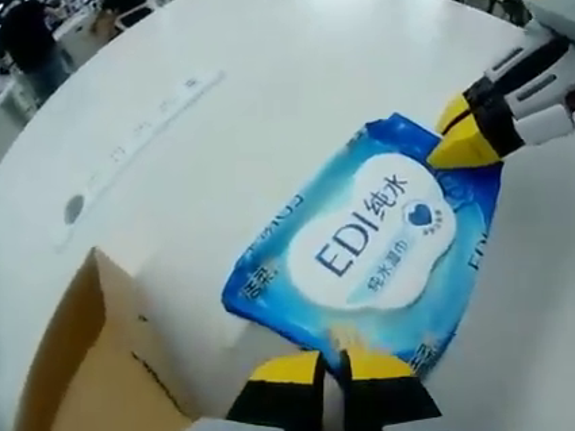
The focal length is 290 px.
Operator: which of the round white table near x=296, y=64 and the point at x=529, y=133 does the camera see from farther away
Robot: the round white table near x=296, y=64
Operator: Measure the point at x=456, y=400 to the round white table near x=296, y=64, straight line. A rough figure will do.
Robot: 36cm
Operator: Based on this photo, what's the distance between the point at x=190, y=146 and the point at x=382, y=160? A rough figure will do.
Robot: 19cm
Operator: More than 20cm between the camera and the point at x=299, y=31? (yes/no)
Robot: yes
Operator: Please tell me the depth of the point at x=190, y=146 as seen from the camera. A rough figure will do.
Robot: 27cm
Operator: Is the point at x=456, y=400 more than 6cm from where the picture was taken? (yes/no)
Robot: yes
Operator: How far away from the viewer does the point at x=382, y=160 sit? A rough figure will do.
Robot: 17cm
Operator: From the camera, how far is the point at x=215, y=356? A rough figure will do.
Robot: 17cm
